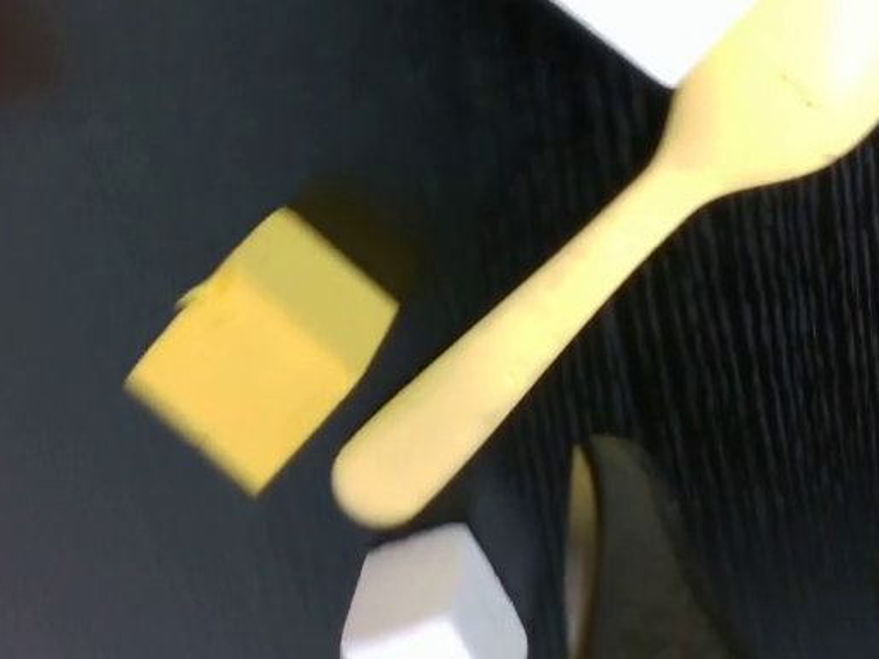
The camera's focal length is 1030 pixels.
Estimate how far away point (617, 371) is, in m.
0.226
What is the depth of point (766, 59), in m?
0.189
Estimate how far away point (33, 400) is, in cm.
26.7
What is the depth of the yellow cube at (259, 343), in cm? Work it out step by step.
Real span ≈ 3.9 cm
Edge pixels: (196, 287), (333, 409)
Span in the image = √((333 - 196)² + (409 - 287)²) = 183 px
Distance = focal length · real span / span in the image = 1030 · 3.9 / 183 = 22.0 cm
